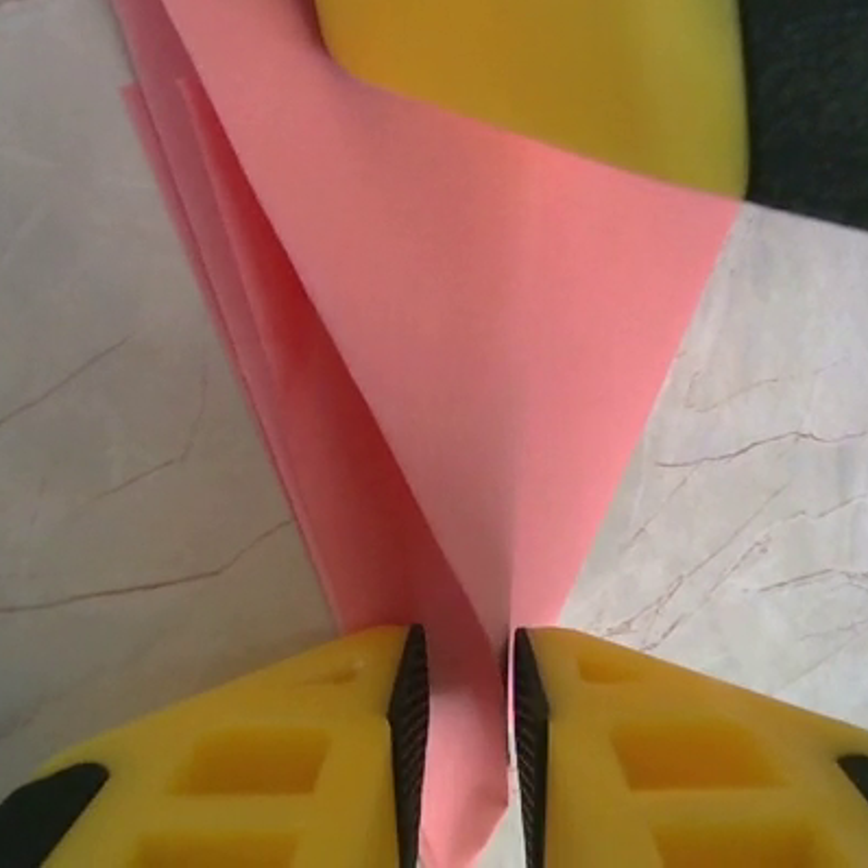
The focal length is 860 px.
Distance and direction, both horizontal and vertical, from the gripper's aim to the paper plane at (496, 345)? Use inches. Format: JSON Use signs: + is right and down.
=> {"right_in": 0.1, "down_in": -1.3}
How far forward of the tool tip is the paper plane at (496, 345), along the tool axis? Use inches. Format: JSON
=> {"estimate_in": 0.6}
